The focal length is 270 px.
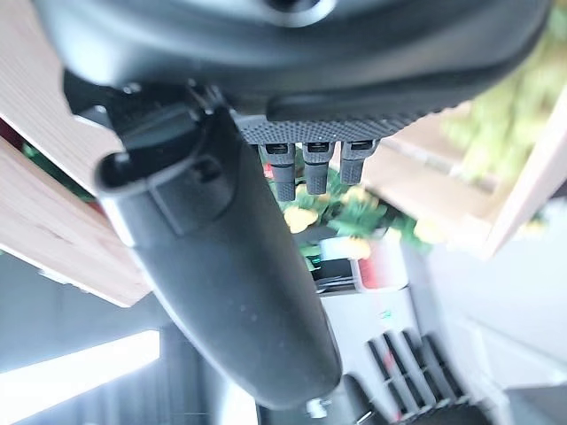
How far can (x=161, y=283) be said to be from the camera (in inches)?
2.67

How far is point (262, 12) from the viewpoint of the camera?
1.80 inches

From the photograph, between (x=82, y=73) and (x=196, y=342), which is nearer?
(x=82, y=73)

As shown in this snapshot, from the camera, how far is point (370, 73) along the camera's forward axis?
54mm

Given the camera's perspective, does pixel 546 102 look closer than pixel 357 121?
No

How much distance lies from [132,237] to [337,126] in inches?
2.78

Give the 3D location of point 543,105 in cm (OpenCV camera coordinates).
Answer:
(14.0, -6.0, 14.2)

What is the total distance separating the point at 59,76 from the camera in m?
0.155

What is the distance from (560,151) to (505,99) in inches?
1.88

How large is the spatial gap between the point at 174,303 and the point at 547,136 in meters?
0.164

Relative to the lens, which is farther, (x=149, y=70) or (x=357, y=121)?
(x=357, y=121)

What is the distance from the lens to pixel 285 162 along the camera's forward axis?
145mm

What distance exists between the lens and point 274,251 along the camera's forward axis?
0.074 meters

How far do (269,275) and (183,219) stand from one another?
2.8 cm

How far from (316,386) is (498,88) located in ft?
0.611

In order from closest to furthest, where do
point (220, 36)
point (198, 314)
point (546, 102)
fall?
point (220, 36)
point (198, 314)
point (546, 102)

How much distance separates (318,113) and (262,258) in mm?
39

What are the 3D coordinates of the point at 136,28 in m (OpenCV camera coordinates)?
(-0.028, -0.036, 0.051)

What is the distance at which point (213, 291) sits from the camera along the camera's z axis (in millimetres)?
69

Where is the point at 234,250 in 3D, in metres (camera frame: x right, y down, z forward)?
(-0.012, 0.008, 0.066)

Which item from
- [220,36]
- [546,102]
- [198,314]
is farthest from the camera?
[546,102]

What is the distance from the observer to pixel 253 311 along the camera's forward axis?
75 mm

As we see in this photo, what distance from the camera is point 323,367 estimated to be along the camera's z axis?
10.8 cm
